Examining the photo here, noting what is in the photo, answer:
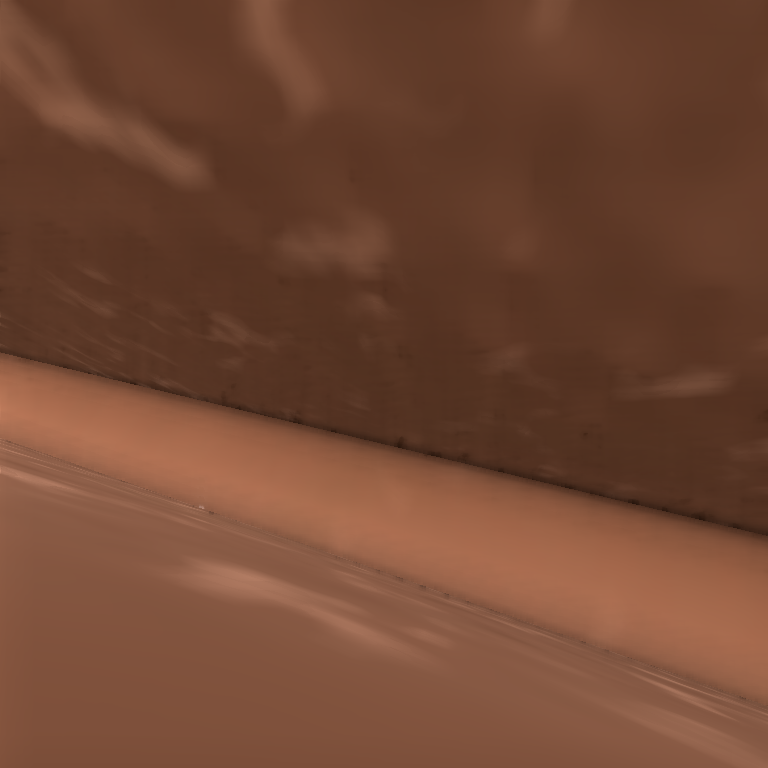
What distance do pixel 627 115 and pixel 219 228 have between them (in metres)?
0.171

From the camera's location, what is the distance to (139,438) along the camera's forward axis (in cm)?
50.4

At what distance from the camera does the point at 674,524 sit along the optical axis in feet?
1.128

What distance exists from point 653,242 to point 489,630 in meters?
0.145

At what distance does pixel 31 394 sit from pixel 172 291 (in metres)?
0.538

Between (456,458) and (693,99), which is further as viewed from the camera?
(456,458)

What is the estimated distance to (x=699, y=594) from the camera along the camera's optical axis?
0.316 m

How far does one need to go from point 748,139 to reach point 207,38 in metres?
0.153

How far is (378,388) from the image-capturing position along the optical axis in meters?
0.297

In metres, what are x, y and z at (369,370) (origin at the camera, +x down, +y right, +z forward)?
(-0.010, -0.011, 0.273)

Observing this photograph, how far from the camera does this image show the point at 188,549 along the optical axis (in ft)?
0.260

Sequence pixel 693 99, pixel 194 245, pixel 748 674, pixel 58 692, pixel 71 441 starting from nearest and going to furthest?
1. pixel 58 692
2. pixel 693 99
3. pixel 194 245
4. pixel 748 674
5. pixel 71 441

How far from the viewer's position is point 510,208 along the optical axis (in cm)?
12.8

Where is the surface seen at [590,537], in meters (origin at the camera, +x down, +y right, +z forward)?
(0.148, 0.200, 0.351)

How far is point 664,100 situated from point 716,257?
0.192 ft

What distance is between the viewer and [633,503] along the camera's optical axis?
1.172 ft

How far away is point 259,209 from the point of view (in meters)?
0.163

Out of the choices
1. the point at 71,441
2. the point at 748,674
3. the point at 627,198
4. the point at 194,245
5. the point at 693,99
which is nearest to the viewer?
the point at 693,99

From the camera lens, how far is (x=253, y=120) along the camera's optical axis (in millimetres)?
128

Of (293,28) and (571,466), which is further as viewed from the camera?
(571,466)

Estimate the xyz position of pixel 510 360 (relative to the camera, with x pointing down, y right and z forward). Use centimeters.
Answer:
(-1.3, 7.2, 20.8)

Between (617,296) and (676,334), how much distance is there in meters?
0.035

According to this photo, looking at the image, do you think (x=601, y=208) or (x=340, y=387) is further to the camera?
(x=340, y=387)
